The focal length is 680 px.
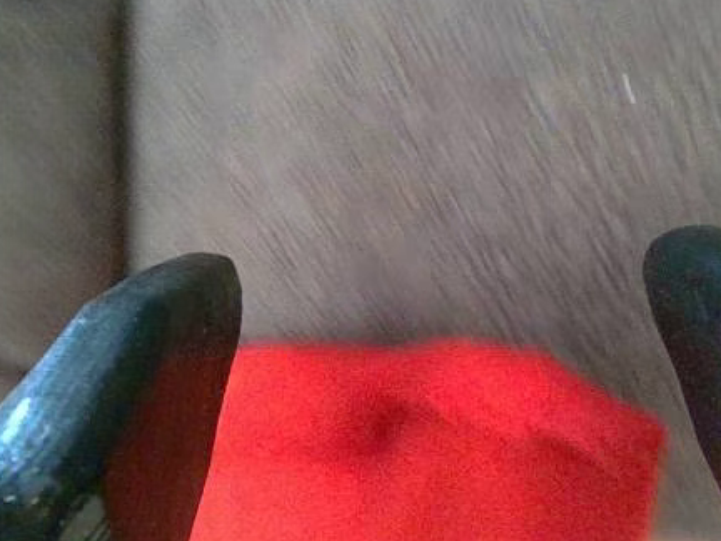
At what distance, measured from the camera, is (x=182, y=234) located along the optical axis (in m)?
0.20

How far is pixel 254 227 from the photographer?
180 millimetres

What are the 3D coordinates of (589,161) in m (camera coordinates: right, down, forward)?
(0.043, -0.021, 0.124)

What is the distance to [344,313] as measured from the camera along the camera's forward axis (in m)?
0.16

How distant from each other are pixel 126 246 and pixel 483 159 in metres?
0.11

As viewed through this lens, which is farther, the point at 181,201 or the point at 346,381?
the point at 181,201

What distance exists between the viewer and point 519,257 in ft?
0.44

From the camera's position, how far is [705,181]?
113 millimetres

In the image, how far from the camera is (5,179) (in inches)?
7.06

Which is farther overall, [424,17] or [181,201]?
[181,201]

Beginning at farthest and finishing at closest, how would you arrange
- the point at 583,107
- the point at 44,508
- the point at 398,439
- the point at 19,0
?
the point at 19,0
the point at 398,439
the point at 583,107
the point at 44,508

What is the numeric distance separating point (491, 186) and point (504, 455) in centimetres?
5.5

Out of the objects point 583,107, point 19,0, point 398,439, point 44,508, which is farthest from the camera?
point 19,0

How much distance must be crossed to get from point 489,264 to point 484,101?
0.111 ft

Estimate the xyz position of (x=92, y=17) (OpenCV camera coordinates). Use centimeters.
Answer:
(-7.5, -7.1, 19.2)

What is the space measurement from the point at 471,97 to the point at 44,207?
118 mm

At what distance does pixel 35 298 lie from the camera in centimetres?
18.5

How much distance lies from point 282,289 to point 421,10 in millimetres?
76

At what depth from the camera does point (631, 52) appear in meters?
0.12

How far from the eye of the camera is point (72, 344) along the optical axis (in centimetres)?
6.8

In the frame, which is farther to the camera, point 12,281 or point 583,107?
point 12,281

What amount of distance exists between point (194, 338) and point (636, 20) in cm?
9.6

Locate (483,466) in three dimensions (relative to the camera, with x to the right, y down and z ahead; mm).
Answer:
(26, 41, 141)
